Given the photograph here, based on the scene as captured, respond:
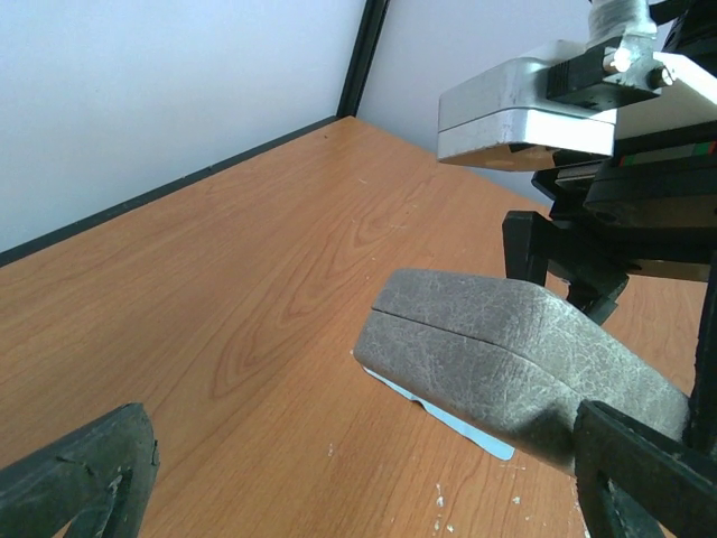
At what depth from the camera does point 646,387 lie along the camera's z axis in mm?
107

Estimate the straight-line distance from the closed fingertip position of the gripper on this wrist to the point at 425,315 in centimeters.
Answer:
3.4

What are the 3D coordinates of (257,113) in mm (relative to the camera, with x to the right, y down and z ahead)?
(-134, -214, 598)

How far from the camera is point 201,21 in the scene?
1.435 feet

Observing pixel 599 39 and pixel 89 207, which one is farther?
pixel 89 207

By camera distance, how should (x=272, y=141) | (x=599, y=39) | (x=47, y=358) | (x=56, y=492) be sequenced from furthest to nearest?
(x=272, y=141)
(x=47, y=358)
(x=599, y=39)
(x=56, y=492)

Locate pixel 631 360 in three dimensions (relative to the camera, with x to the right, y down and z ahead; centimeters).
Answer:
(6.6, 2.1, 10.3)

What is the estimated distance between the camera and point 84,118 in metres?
0.376

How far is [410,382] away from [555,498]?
0.917 feet

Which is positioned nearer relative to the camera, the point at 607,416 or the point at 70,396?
the point at 607,416

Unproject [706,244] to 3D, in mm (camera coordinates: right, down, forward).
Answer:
(129, -9, 159)

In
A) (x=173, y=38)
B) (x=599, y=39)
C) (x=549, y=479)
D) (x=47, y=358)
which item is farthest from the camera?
(x=173, y=38)

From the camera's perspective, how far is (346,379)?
1.129ft

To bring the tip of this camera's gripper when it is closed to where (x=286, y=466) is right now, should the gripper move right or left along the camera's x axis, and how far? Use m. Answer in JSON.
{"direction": "left", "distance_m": 0.045}

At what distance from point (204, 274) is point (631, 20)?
0.354 meters

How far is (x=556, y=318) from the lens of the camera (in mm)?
91

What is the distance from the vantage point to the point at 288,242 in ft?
1.502

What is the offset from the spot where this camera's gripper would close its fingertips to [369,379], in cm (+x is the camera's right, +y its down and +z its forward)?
(1.0, 5.2, 25.5)

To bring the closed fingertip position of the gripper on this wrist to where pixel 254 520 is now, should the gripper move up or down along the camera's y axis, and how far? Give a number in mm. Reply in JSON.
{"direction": "down", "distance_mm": 109}

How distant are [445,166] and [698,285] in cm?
42.8

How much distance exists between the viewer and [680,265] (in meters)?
0.168

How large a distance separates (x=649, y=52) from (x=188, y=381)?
11.93 inches

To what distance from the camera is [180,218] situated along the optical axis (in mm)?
439

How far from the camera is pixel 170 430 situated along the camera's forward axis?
27.5cm

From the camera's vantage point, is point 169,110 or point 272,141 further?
point 272,141

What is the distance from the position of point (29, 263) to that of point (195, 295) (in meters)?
0.128

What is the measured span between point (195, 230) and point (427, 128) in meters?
0.513
